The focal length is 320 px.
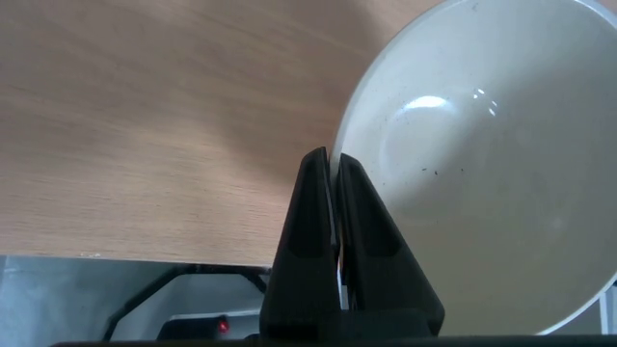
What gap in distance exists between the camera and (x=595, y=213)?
0.546 ft

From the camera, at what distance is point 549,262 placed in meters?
0.177

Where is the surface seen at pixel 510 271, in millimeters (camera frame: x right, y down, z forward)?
(118, 54, 179)

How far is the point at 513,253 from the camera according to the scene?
7.19 inches

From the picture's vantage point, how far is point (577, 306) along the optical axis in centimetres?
15.6

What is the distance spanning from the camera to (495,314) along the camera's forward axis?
16.5 cm

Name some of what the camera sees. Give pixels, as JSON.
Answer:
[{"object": "deep bowl", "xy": [483, 145]}]

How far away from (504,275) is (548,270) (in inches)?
0.91

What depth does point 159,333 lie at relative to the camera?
24.62 inches

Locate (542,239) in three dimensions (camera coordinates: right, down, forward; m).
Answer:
(0.138, 0.036, 0.182)

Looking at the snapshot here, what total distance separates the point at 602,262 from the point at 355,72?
16.8 cm

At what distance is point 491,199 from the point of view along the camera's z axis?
18.5 centimetres

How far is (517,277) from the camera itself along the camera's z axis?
0.178 metres

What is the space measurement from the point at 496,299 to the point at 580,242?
5.6 centimetres

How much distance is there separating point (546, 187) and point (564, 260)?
4.2 centimetres
